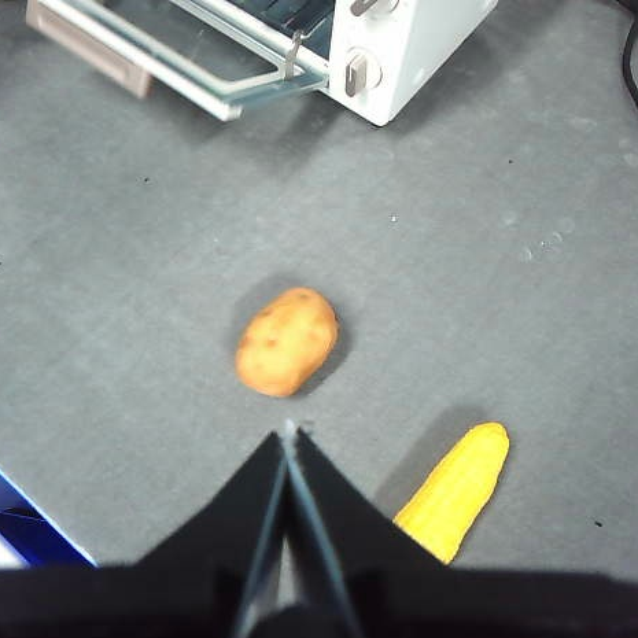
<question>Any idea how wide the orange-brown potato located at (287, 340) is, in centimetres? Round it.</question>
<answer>6 centimetres.</answer>
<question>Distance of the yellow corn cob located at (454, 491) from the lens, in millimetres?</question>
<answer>420 millimetres.</answer>
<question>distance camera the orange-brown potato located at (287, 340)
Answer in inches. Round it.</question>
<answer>18 inches.</answer>
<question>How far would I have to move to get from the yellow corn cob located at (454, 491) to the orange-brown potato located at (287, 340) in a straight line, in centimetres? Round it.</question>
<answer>15 centimetres.</answer>
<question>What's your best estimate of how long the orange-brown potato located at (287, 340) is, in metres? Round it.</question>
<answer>0.09 metres.</answer>
